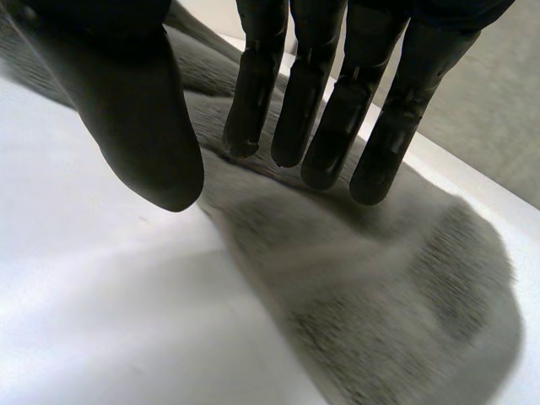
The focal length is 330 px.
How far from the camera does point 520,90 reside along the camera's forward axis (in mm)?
498

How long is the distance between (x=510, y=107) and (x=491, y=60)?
83mm

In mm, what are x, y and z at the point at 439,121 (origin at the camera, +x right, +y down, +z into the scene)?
(309, -141, 592)

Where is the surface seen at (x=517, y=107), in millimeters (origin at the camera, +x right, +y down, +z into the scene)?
(383, -141, 502)

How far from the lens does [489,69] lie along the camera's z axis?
527mm

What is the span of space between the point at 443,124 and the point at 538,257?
322 millimetres

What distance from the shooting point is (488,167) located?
0.538m

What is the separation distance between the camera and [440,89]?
1.923ft

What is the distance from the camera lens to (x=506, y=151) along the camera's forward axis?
517mm

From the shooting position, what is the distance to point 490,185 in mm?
500

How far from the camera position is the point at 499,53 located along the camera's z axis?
0.514m

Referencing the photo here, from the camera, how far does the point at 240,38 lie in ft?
2.442

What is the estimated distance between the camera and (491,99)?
52.8cm

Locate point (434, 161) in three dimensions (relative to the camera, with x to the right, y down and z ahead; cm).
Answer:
(24.7, -5.6, 48.6)

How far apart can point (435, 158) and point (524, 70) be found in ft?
0.595
